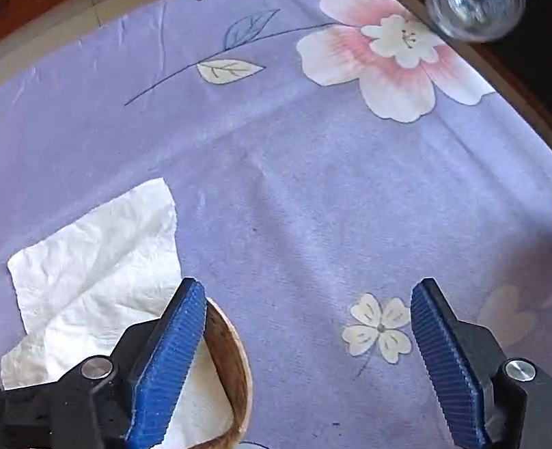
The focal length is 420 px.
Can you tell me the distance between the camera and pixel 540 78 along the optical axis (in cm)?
67.5

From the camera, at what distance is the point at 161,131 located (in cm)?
28.0

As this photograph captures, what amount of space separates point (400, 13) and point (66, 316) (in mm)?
332

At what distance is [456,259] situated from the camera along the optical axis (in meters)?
0.225

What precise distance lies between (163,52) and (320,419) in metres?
0.290

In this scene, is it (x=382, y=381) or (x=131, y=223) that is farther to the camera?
(x=131, y=223)

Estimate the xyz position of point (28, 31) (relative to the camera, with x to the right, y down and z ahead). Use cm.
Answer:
(-80.3, -58.4, 106.4)

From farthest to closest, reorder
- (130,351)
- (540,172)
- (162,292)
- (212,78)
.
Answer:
(212,78), (540,172), (162,292), (130,351)

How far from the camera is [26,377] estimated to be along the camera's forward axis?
182mm

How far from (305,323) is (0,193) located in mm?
246

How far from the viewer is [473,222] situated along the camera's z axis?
0.233m

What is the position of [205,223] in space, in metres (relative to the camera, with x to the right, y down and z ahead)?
(-0.042, -0.001, 0.249)

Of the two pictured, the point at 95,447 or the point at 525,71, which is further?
the point at 525,71

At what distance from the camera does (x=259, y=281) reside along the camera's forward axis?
0.760ft

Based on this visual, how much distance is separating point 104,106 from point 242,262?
0.555 feet

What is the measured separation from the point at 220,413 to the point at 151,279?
0.239 ft

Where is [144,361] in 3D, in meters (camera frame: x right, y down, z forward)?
(-0.028, 0.030, 0.083)

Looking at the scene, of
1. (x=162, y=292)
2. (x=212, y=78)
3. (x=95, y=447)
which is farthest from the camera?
(x=212, y=78)

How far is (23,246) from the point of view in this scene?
254 millimetres

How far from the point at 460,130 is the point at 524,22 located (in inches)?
23.72

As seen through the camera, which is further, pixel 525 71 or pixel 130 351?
pixel 525 71

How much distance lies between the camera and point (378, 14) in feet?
1.029

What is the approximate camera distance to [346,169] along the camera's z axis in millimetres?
255
